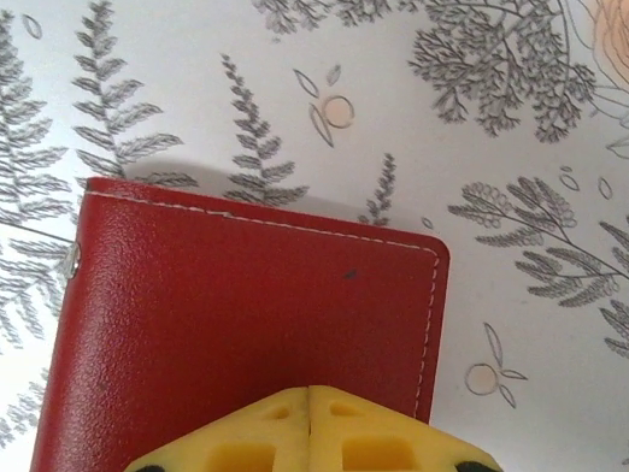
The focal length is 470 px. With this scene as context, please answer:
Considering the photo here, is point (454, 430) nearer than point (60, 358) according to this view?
No

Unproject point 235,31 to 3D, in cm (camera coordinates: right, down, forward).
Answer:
(-1.8, -4.6, 10.4)

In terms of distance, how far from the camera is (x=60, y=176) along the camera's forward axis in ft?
0.322

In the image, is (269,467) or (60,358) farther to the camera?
(60,358)

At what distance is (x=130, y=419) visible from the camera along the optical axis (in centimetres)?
9.5

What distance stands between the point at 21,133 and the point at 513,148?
113 mm

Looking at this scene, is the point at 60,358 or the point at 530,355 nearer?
the point at 60,358

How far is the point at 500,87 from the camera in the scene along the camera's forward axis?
116 mm

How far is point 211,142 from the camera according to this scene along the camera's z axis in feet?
0.340

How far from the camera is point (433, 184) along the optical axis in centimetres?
11.3

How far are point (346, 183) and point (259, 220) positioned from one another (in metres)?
0.023

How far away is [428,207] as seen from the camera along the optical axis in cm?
11.3

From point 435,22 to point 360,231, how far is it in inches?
2.15

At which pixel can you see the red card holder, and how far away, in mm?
(251, 304), 99 mm

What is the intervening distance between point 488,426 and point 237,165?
0.287ft

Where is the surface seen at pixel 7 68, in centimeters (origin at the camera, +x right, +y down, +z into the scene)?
(-6.5, -3.5, 9.6)

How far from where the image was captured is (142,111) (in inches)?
3.98

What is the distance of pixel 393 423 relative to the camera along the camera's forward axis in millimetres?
75
